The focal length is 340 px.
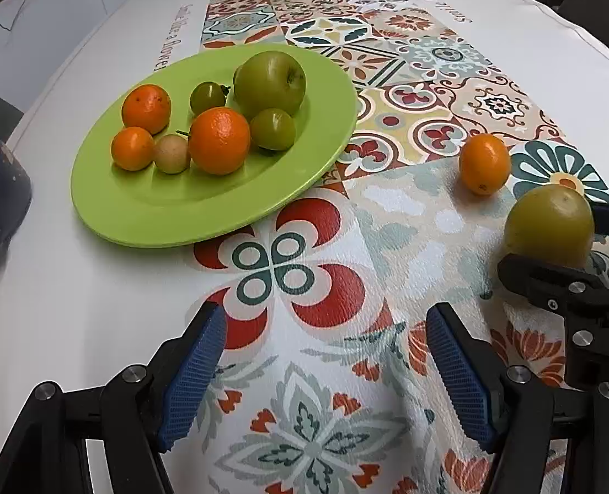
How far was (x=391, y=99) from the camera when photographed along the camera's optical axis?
0.235m

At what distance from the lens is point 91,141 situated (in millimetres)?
227

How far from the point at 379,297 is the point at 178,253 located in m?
0.112

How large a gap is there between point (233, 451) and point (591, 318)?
0.150m

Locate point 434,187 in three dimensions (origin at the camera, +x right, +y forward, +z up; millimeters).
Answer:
(77, 187, 34)

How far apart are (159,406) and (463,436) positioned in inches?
4.71

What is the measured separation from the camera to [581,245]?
11.6cm

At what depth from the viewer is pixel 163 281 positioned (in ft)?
0.575

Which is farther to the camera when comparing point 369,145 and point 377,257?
point 369,145

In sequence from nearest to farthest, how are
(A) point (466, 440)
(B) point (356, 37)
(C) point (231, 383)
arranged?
(A) point (466, 440)
(C) point (231, 383)
(B) point (356, 37)

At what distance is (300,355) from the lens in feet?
0.484

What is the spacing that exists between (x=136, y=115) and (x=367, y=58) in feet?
0.679

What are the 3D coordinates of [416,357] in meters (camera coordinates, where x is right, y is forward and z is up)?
(0.049, 0.140, -0.050)

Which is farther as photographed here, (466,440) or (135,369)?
(466,440)

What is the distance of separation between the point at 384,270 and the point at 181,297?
0.105 meters

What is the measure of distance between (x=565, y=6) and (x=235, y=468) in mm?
724

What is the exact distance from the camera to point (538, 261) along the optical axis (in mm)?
118

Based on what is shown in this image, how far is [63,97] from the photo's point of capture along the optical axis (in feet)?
1.113

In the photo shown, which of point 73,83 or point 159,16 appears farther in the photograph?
point 159,16

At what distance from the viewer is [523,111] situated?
0.715 ft

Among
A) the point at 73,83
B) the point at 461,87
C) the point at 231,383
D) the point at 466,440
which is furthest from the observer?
the point at 73,83

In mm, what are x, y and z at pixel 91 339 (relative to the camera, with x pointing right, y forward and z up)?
(-121, 161, -55)

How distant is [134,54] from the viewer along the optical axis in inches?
14.38
